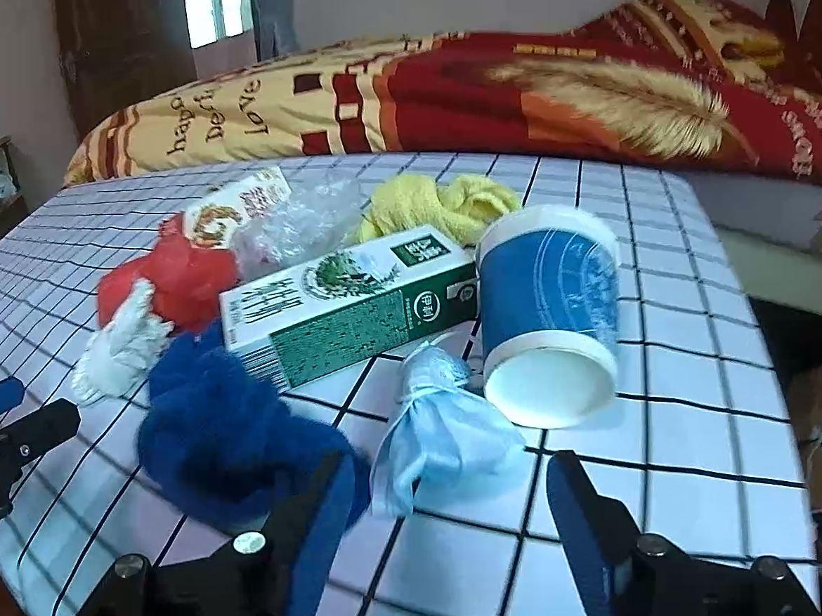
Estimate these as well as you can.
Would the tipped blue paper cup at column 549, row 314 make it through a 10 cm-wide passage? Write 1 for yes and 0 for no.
1
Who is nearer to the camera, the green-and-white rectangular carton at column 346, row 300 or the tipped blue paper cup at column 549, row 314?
The tipped blue paper cup.
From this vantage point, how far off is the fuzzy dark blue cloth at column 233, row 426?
It's about 14.0 cm away.
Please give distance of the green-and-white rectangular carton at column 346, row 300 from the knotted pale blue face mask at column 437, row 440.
Best guess: 8.5 cm.
